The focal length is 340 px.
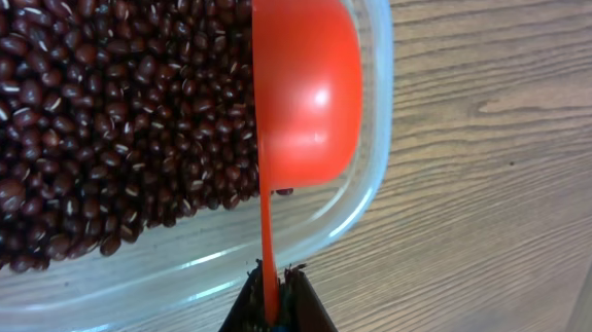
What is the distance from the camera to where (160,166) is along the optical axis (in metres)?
0.133

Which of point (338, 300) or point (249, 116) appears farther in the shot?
point (338, 300)

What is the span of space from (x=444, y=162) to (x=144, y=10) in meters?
0.223

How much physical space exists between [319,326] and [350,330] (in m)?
0.252

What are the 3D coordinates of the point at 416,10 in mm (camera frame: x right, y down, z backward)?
(70, -91, -196)

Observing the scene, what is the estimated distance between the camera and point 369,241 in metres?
0.254

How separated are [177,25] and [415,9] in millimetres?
141

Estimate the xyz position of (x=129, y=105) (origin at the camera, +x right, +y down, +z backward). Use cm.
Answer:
(-6.2, -2.3, -12.2)

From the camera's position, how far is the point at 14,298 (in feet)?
0.349

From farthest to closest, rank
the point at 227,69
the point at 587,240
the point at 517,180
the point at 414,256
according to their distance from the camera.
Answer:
the point at 587,240
the point at 517,180
the point at 414,256
the point at 227,69

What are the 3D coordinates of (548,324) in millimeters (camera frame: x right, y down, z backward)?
(340, 214, -457)

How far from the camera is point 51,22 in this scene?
10.1 centimetres

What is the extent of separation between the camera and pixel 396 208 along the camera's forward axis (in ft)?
0.830

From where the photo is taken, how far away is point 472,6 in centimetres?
21.2

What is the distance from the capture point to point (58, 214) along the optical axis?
11.4 cm

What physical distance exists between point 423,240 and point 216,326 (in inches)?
6.90

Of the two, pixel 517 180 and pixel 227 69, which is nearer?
pixel 227 69

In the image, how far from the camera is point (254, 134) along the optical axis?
145 millimetres

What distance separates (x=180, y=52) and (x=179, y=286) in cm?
8.6

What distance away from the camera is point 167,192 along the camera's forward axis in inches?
5.32

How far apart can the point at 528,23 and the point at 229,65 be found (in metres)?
0.225

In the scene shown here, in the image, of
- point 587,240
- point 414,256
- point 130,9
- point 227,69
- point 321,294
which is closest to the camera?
point 130,9

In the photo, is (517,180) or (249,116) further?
(517,180)
